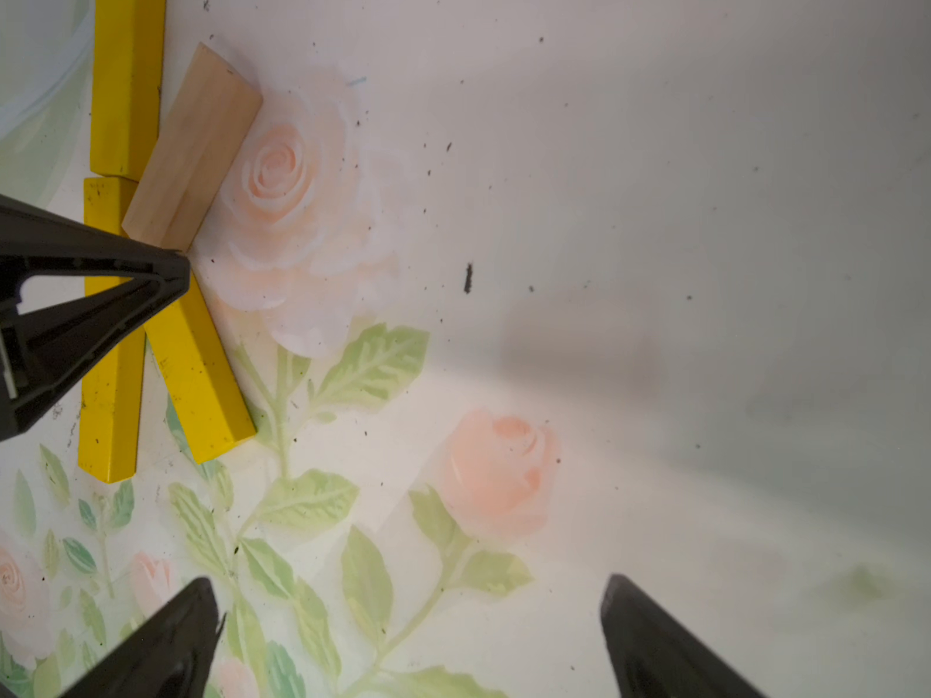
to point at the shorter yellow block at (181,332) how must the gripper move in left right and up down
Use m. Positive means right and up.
[-0.111, +0.017]
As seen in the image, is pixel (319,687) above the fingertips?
no
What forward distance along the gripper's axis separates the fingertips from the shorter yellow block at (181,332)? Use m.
0.113
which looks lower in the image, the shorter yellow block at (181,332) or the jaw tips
the jaw tips
